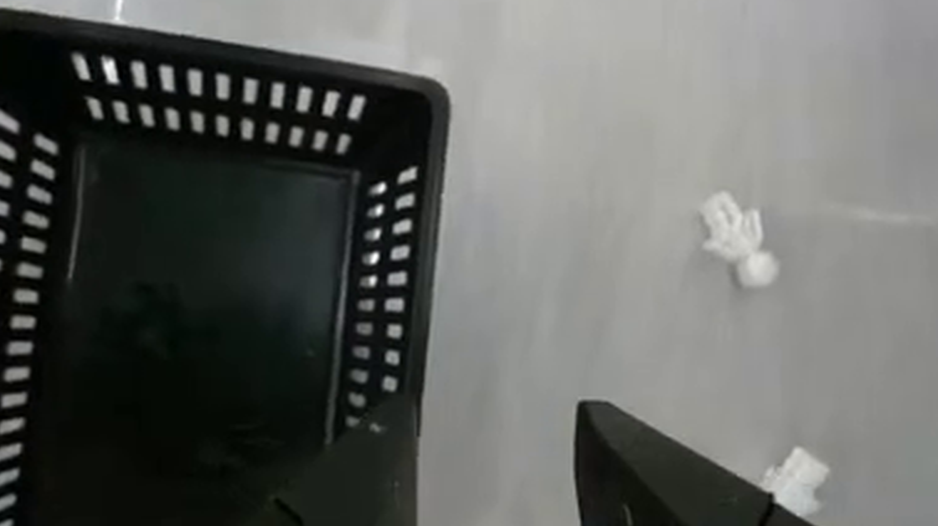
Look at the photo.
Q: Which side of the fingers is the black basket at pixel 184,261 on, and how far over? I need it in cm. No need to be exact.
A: For the black basket at pixel 184,261: 8 cm left.
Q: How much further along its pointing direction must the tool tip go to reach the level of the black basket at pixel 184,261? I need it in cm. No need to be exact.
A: Approx. 13 cm.
